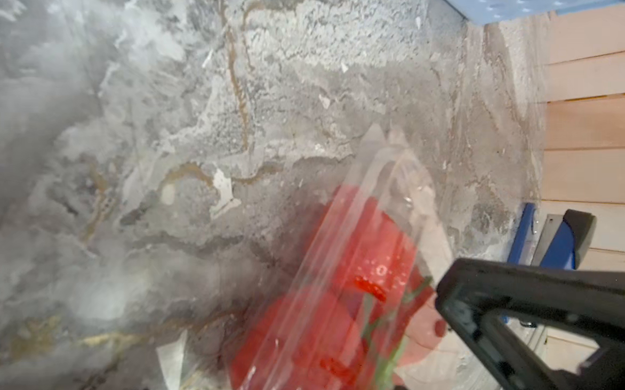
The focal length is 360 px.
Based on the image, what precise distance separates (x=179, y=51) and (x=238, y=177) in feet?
0.125

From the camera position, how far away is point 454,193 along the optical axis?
26.2 cm

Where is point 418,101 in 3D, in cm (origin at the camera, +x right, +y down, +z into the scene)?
(5.7, -4.8, 20.8)

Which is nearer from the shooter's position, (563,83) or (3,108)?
(3,108)

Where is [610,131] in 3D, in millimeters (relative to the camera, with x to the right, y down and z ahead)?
(393, -80, 536)

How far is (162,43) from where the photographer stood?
0.090 metres

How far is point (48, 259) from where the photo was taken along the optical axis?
7.2cm

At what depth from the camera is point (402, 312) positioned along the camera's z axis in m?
0.129

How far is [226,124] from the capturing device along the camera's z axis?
107 mm

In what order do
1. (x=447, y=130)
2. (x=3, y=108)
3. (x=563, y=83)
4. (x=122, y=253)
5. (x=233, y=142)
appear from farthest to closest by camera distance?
(x=563, y=83), (x=447, y=130), (x=233, y=142), (x=122, y=253), (x=3, y=108)

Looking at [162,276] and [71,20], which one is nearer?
[71,20]

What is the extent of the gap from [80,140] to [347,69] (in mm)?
110

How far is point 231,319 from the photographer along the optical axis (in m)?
0.114

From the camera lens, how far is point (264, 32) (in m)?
0.117

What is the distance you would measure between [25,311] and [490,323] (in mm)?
127

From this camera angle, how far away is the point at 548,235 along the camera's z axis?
40.8cm

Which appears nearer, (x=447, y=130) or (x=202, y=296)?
(x=202, y=296)

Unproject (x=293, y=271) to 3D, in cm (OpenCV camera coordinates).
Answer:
(-0.8, 2.7, 13.6)

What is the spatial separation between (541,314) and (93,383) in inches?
4.94

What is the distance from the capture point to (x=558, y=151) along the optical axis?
57.3 cm

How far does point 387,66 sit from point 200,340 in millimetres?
142

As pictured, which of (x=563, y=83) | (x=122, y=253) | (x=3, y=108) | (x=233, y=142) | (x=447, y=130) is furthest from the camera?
(x=563, y=83)

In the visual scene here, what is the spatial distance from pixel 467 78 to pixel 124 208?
25.1 cm
